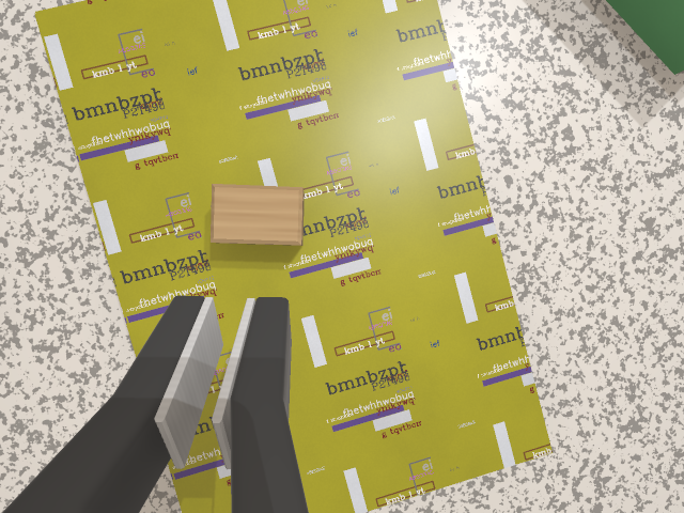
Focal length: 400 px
the book left-right relation to gripper: Right.
the block distance (gripper tips): 2.4 in.
the book depth estimate: 7.0 in.
